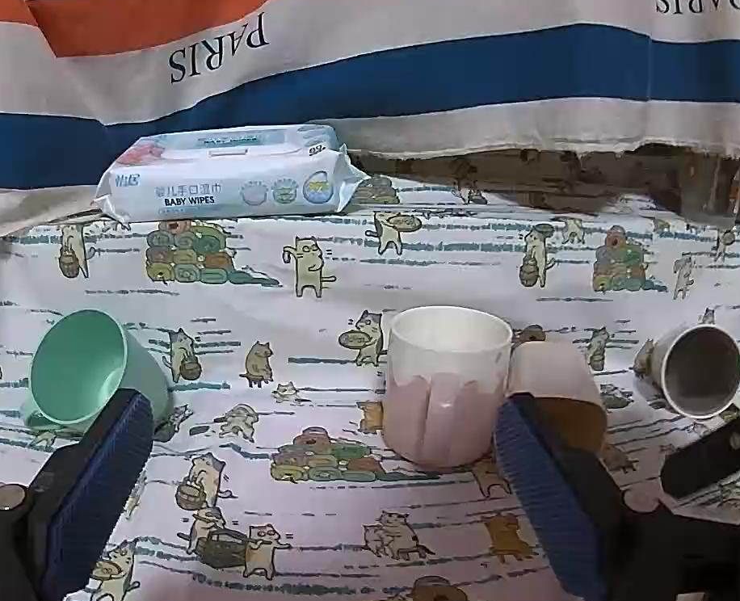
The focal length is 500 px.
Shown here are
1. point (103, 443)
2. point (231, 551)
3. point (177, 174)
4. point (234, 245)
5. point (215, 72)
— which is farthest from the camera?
point (215, 72)

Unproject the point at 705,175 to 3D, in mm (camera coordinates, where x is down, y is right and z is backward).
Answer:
(-124, 368, -436)

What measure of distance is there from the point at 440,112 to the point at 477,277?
0.500 ft

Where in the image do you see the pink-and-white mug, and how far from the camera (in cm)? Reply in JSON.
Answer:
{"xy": [446, 384], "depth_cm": 29.6}

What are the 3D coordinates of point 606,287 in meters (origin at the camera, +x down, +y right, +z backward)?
(-0.008, 0.226, -0.436)

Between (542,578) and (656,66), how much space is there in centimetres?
47.5

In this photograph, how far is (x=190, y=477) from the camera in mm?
286

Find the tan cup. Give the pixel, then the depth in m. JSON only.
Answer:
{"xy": [553, 376], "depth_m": 0.313}

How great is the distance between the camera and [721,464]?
0.134 meters

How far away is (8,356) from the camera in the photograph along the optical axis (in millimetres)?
361

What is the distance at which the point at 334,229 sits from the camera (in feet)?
1.264

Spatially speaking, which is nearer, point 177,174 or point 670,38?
point 177,174

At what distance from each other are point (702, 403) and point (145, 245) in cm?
51.1

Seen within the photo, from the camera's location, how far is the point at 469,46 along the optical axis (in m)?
0.391

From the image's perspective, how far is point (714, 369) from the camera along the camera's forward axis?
0.389 metres

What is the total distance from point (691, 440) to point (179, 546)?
1.245 ft

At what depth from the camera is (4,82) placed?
0.290 m

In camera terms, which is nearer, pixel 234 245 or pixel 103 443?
pixel 103 443

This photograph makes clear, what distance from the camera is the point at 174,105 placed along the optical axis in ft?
1.413
